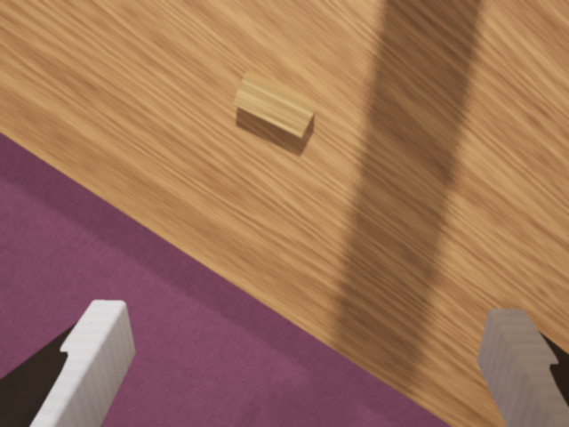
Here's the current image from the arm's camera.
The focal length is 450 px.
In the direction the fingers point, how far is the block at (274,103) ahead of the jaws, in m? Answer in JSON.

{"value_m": 0.242}

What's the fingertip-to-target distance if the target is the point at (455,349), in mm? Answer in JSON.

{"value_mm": 391}

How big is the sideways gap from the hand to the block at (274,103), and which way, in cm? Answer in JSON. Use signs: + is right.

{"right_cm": -2.2}

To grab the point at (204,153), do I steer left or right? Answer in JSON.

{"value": "left"}

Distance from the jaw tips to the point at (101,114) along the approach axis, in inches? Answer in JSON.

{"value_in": 10.9}

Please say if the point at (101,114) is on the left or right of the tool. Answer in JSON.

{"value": "left"}

